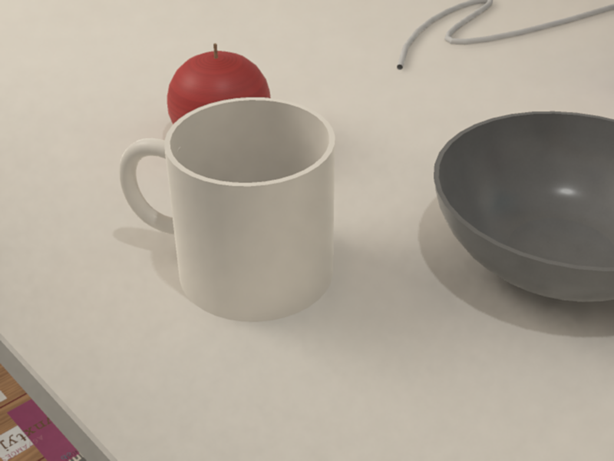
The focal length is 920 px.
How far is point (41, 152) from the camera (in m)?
0.655
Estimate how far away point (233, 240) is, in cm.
47.8
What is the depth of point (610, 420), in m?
0.452
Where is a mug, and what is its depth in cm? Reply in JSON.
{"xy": [245, 225], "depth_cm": 47.1}
